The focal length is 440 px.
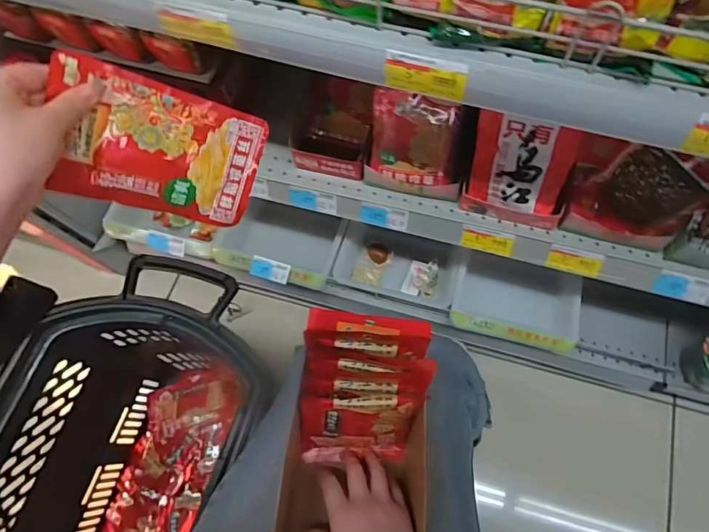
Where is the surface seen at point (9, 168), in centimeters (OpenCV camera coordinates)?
(-21.9, -6.3, 31.1)

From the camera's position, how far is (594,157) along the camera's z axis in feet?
1.941

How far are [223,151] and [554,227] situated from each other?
0.492 m

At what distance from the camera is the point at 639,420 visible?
0.965m

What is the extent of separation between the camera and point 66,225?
0.984 m

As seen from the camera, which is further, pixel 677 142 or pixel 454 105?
pixel 454 105

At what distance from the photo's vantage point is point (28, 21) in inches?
27.41

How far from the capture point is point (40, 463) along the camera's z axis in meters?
0.747

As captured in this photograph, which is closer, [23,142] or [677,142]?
[23,142]

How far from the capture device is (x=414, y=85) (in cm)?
44.1

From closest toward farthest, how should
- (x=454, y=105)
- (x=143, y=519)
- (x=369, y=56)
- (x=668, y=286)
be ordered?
(x=369, y=56)
(x=454, y=105)
(x=668, y=286)
(x=143, y=519)

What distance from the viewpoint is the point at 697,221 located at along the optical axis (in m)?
0.586

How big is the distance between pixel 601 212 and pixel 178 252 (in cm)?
80.6

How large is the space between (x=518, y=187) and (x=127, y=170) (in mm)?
475

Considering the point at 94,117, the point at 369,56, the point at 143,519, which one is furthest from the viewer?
the point at 143,519

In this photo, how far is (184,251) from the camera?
0.961m

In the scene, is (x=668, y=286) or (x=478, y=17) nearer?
(x=478, y=17)

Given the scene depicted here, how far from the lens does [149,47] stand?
64.9 centimetres

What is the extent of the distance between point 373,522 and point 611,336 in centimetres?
68.3

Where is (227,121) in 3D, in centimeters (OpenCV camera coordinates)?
(-11.2, -13.0, 41.2)

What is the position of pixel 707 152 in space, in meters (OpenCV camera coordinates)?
(0.337, -0.108, 0.391)

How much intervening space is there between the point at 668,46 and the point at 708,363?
2.070 ft

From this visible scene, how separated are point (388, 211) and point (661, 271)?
0.427m
